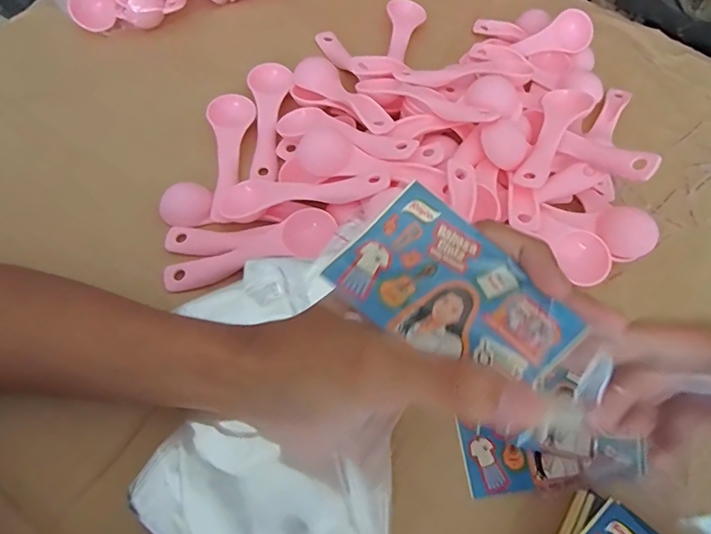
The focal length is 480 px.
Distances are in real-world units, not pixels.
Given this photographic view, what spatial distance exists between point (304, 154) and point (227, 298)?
0.114 m

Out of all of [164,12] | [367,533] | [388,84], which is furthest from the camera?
[164,12]

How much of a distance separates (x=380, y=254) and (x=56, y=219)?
303 mm

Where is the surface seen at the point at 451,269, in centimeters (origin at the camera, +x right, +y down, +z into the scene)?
(4.0, 0.0, 19.8)

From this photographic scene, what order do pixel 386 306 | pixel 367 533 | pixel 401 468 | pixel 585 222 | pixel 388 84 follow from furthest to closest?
pixel 388 84 → pixel 585 222 → pixel 401 468 → pixel 367 533 → pixel 386 306

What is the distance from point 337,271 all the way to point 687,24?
0.473 m

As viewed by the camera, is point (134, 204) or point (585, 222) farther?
point (134, 204)

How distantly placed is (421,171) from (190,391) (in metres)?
0.186

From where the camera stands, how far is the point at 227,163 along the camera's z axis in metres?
0.338

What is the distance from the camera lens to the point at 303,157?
1.060 feet

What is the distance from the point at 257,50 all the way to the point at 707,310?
0.415 meters

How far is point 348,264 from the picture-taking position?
0.196m

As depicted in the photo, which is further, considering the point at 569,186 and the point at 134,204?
the point at 134,204

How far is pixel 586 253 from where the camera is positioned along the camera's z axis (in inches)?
12.00

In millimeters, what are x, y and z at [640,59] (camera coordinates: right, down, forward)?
(266, -195, 431)

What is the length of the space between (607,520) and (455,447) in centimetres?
7.6

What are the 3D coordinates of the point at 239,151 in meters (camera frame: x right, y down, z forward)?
(-0.085, -0.086, 0.346)

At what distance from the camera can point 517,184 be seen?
1.003 feet

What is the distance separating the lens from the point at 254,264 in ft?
0.921

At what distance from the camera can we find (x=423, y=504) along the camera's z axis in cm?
25.5

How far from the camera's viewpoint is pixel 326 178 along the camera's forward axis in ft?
1.025

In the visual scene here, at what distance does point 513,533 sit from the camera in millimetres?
253

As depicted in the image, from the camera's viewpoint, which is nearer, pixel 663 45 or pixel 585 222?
pixel 585 222
